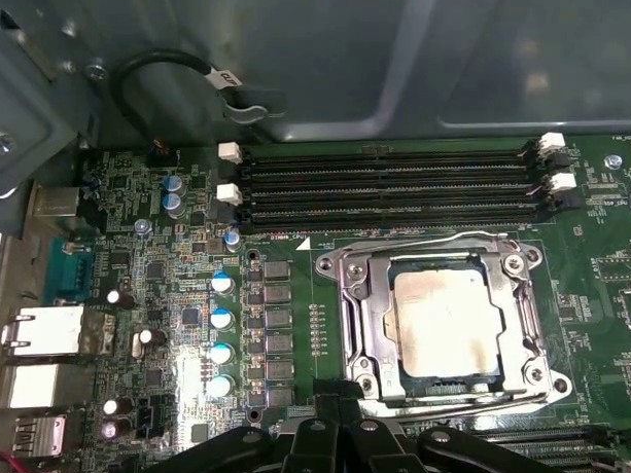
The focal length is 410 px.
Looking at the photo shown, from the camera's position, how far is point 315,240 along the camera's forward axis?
18.6 cm

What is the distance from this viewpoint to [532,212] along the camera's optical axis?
18.9 centimetres

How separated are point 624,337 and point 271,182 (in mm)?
171

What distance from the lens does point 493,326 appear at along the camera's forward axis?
0.555ft

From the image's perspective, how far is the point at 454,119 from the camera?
7.69 inches

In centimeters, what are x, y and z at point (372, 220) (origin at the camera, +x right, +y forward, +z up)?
(2.6, 18.8, 0.7)

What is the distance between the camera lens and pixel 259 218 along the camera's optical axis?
0.184 m

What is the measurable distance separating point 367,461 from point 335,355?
0.256 ft

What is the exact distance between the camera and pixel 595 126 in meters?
0.205

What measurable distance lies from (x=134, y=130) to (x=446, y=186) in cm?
14.6

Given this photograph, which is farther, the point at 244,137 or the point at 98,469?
the point at 244,137

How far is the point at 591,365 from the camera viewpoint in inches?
6.79

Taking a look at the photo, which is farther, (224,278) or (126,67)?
(224,278)

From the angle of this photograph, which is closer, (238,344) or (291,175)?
(238,344)

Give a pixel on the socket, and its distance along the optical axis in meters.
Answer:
(360,300), 0.173 meters

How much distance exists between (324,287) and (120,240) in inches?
3.73

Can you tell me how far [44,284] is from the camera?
0.531 ft

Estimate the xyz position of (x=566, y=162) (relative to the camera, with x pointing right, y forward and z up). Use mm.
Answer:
(113, 183, 33)
